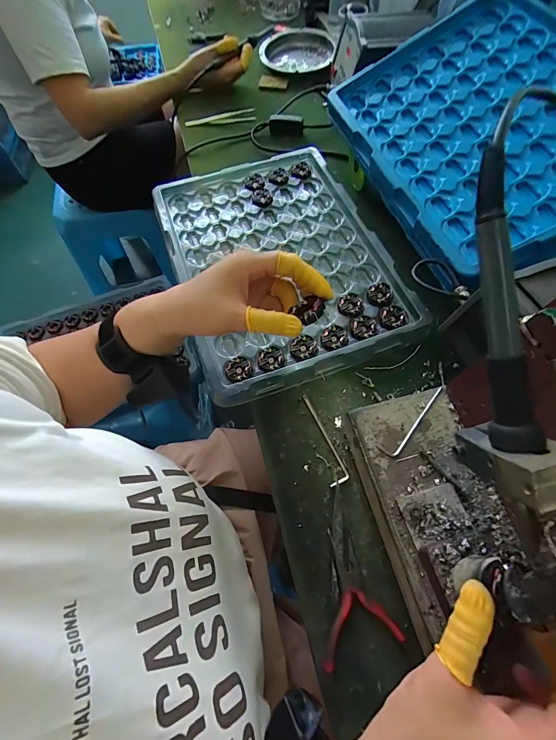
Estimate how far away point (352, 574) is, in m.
0.306
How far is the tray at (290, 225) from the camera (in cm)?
47.6
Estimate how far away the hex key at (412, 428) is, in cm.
32.6
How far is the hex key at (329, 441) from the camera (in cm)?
37.2
